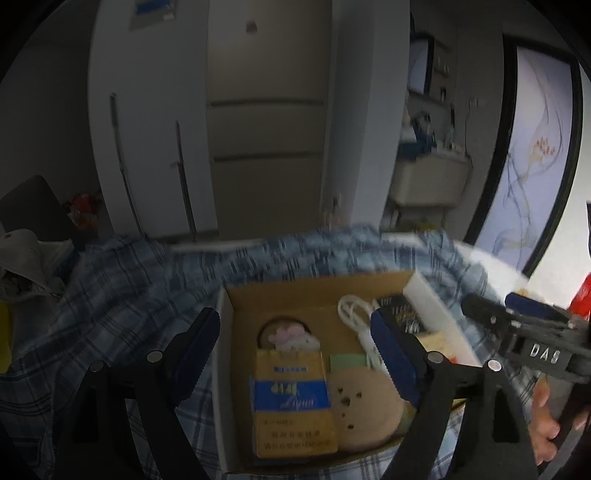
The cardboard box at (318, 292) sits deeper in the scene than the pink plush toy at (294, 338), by 5.6 cm.
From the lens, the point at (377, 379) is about 16.5 cm away.
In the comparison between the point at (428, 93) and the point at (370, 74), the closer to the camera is the point at (370, 74).
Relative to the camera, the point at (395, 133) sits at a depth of 107.1 cm.
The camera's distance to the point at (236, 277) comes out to 28.7 cm.
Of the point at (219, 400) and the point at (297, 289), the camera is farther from the point at (297, 289).
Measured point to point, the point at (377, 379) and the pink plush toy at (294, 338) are 8.6 cm apart.
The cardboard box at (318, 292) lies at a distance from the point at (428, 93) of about 203.6 cm.
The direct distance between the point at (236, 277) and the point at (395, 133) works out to 122.6 cm.
